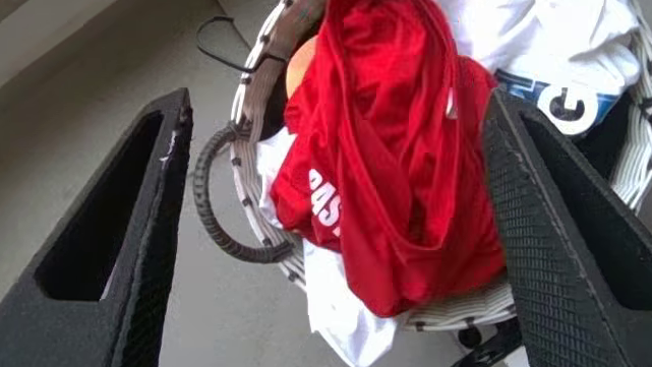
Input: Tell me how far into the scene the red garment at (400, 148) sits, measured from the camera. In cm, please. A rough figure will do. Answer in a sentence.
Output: The distance between the lens and the red garment at (400, 148) is 52cm.
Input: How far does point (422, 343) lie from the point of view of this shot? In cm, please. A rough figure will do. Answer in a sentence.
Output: The depth of point (422, 343) is 96cm.
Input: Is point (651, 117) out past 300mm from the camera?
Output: Yes.
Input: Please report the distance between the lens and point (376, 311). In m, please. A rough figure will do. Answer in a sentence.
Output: In camera coordinates, point (376, 311) has a depth of 0.50m.
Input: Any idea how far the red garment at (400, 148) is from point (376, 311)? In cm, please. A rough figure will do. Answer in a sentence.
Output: The vector from the red garment at (400, 148) to point (376, 311) has a length of 12cm.
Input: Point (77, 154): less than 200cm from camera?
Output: Yes.
